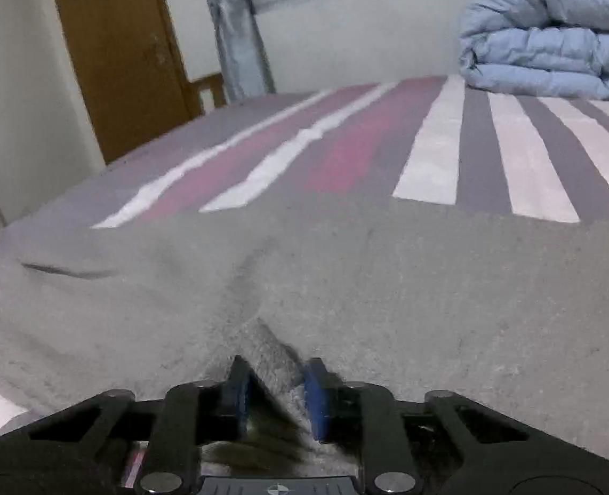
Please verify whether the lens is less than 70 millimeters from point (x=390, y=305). no
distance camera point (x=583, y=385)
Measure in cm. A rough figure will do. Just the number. 12
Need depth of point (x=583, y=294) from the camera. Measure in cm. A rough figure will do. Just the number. 16
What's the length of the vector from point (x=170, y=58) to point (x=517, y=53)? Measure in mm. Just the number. 1700
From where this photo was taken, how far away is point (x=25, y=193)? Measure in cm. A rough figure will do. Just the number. 187
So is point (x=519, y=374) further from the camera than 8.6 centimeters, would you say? yes
